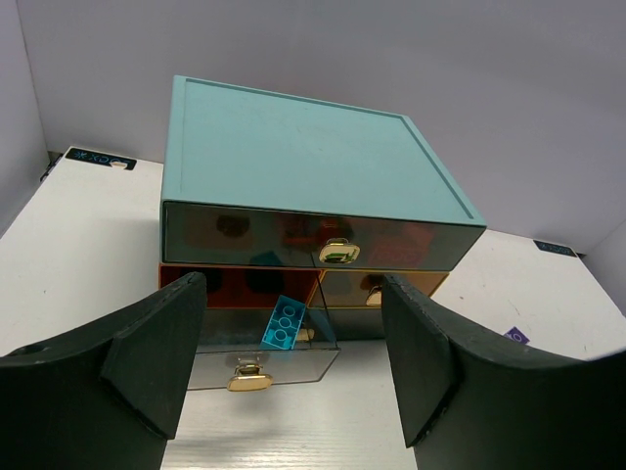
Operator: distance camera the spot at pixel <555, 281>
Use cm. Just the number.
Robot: 78.8
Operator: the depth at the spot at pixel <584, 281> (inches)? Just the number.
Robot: 32.2
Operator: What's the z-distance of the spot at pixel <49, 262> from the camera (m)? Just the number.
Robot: 0.500
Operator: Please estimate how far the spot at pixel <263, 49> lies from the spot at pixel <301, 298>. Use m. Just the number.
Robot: 0.385
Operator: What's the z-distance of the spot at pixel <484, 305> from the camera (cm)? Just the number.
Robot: 67.3
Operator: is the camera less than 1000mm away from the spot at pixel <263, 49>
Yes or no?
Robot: yes
